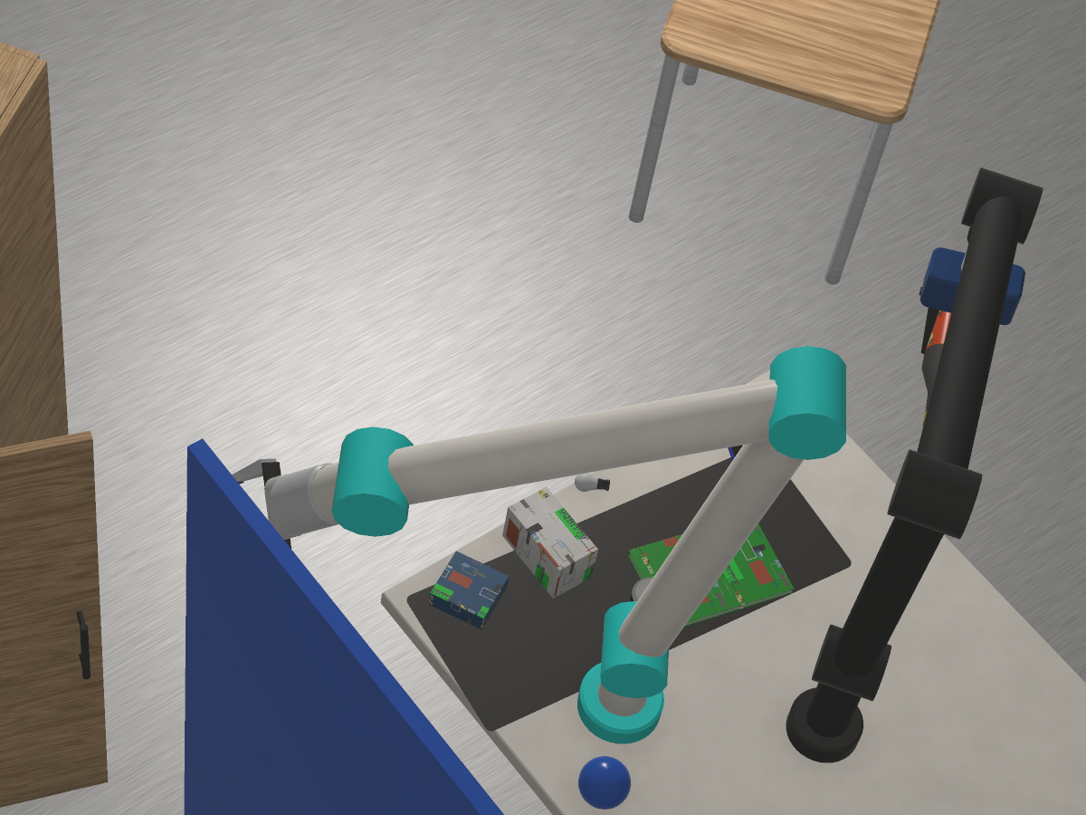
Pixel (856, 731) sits 3.21 m from the camera.
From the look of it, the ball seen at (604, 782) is 3.09 m from the camera.
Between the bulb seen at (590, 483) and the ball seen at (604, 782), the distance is 0.48 m.
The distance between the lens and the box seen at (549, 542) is 3.28 m.
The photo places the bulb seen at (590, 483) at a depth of 3.41 m.
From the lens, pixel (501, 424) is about 4.28 m away.
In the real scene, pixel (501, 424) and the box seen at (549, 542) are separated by 1.01 m, point to point.
